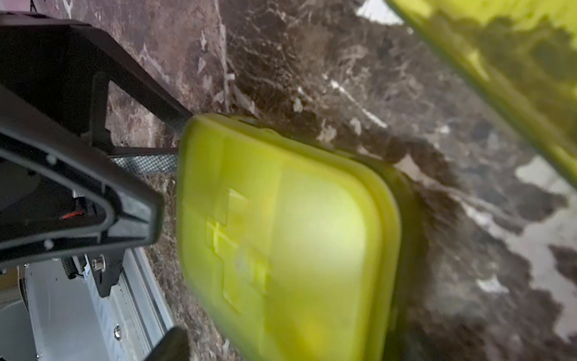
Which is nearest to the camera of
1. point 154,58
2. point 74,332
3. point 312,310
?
point 312,310

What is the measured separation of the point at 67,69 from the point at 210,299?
0.358 feet

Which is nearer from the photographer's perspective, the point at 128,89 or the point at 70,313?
the point at 128,89

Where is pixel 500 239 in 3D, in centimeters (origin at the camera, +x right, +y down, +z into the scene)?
(4.7, 1.2, 8.1)

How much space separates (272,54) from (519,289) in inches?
3.89

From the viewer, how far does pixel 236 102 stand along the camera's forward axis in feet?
0.491

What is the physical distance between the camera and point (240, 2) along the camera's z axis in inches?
5.48

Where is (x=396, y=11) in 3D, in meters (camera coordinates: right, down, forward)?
(0.028, -0.041, 0.090)

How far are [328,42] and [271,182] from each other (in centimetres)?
4.4

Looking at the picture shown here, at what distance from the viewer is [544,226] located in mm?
75

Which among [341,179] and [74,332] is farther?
[74,332]

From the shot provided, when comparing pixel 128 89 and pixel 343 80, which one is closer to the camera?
pixel 343 80

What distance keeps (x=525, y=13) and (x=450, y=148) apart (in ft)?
0.100

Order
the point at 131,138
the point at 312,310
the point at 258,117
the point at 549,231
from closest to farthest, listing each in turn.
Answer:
1. the point at 549,231
2. the point at 312,310
3. the point at 258,117
4. the point at 131,138

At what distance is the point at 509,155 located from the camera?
0.252 ft

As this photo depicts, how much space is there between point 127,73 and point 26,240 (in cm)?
7.3

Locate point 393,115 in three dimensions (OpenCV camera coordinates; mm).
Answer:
(28, -17, 96)

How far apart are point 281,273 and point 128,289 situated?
21.9 centimetres

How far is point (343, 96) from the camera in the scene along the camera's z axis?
108mm

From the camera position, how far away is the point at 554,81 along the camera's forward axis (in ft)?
0.223

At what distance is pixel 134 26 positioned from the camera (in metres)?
0.223

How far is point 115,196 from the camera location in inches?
4.08

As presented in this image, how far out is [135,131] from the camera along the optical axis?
0.240 meters
